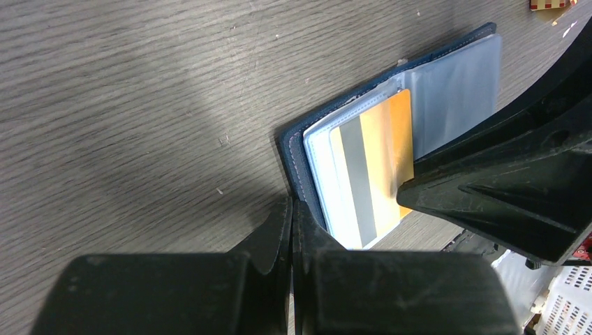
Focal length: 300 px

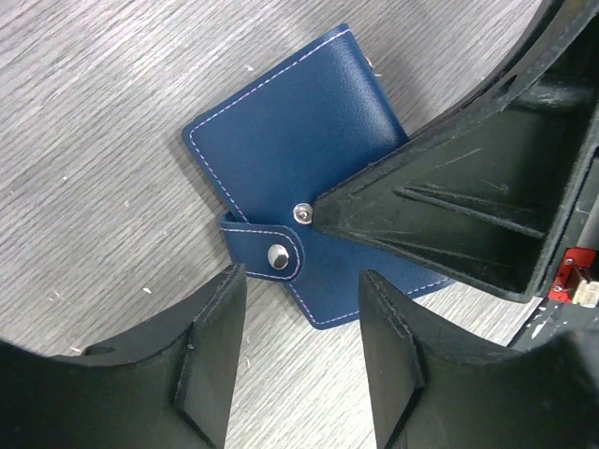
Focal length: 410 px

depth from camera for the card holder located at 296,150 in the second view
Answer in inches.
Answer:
6.0 in
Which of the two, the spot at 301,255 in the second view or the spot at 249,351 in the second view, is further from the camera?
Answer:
the spot at 249,351 in the second view
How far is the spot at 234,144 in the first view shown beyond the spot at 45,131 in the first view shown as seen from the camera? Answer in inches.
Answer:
1.4 in
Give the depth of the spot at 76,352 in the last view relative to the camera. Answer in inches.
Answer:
6.3 in
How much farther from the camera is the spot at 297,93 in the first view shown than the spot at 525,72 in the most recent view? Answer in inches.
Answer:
1.1 in
